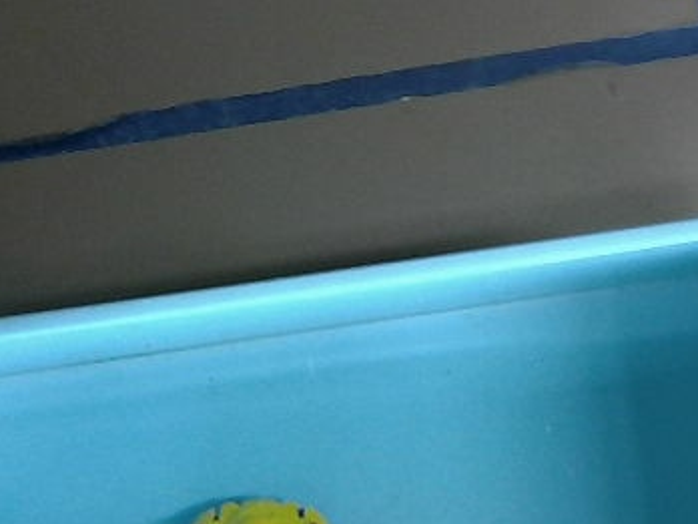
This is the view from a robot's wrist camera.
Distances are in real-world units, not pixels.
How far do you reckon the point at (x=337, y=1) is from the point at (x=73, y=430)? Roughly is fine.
approx. 16 centimeters
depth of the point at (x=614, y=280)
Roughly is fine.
approx. 29 centimeters
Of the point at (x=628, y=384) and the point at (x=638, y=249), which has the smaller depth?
the point at (x=638, y=249)
